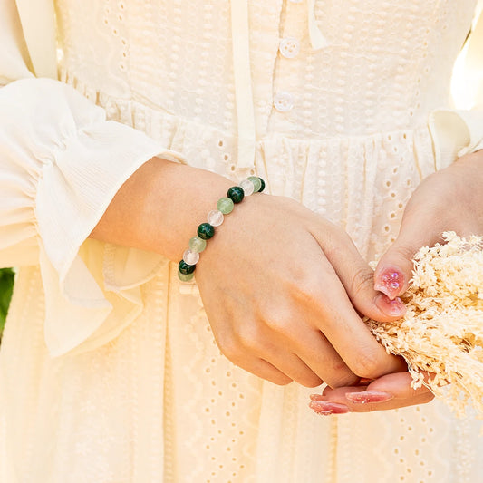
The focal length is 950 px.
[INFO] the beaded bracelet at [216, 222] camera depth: 45.2 centimeters
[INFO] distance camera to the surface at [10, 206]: 47.3 centimeters
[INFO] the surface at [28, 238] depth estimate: 48.7 centimeters
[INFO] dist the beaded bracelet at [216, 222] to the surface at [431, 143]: 16.3 centimeters
